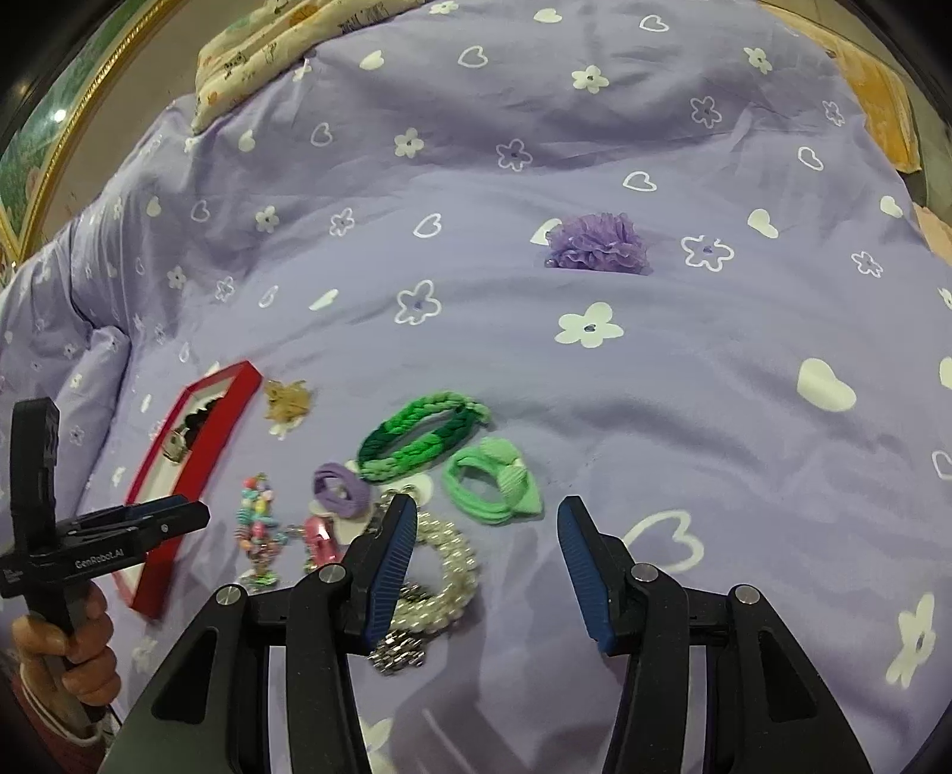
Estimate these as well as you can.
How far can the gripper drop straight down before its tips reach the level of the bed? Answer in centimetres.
4 cm
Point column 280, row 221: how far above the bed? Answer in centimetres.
8 cm
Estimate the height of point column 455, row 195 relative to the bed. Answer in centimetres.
2 cm
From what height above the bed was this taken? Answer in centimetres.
16 cm
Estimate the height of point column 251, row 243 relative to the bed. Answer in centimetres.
8 cm
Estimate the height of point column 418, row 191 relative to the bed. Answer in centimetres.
3 cm
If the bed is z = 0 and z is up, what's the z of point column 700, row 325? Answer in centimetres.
0 cm
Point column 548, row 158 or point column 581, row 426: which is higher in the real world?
Point column 548, row 158
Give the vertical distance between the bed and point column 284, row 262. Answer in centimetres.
3 cm
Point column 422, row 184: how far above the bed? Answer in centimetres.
4 cm
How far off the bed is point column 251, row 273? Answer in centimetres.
5 cm
